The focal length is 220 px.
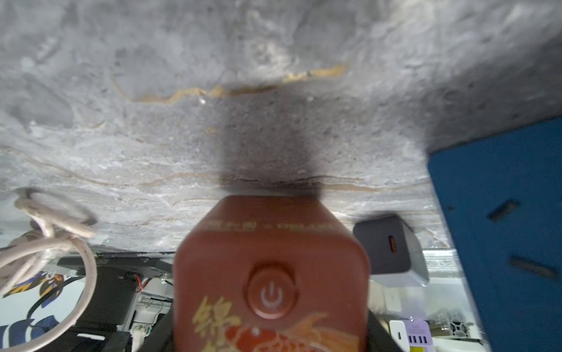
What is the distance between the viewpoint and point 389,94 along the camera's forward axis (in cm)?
6.4

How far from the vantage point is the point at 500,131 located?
0.240 feet

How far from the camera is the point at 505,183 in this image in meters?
0.07

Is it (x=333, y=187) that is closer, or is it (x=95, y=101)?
(x=95, y=101)

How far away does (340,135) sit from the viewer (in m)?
0.08

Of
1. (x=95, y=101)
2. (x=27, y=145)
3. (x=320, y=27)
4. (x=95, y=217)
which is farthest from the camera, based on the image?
(x=95, y=217)

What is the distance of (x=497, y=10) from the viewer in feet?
0.15

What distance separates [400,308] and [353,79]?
0.40 m

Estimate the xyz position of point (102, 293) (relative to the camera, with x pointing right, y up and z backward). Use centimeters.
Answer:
(-23.1, -14.2, -27.5)

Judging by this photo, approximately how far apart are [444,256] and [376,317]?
121 millimetres

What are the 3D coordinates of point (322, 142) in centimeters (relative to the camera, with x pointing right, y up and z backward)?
(1.5, 1.2, -8.1)

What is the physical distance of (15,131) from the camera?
8.6 centimetres

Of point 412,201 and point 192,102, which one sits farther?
point 412,201

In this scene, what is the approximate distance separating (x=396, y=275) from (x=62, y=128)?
0.16 m

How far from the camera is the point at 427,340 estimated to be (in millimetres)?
469

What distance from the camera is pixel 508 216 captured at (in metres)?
0.06

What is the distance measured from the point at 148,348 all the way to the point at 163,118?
72 mm

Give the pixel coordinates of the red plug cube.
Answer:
(272,276)
